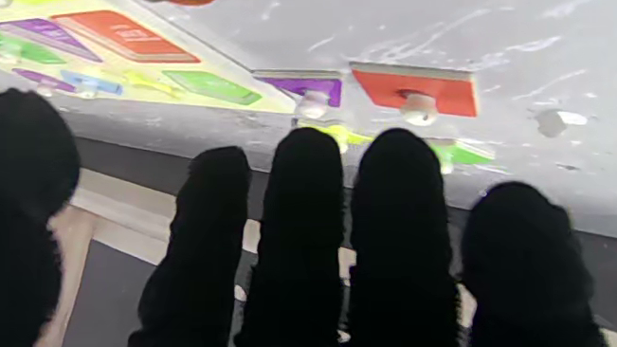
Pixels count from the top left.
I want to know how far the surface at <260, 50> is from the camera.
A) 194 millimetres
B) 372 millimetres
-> A
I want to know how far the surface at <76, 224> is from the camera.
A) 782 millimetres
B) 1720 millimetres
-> A
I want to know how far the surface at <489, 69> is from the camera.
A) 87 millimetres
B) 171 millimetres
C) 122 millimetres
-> B
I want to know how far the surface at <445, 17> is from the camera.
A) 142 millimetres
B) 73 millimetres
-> A
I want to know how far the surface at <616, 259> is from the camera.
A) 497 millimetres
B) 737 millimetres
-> A
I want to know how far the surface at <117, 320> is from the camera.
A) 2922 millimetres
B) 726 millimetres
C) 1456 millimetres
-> B
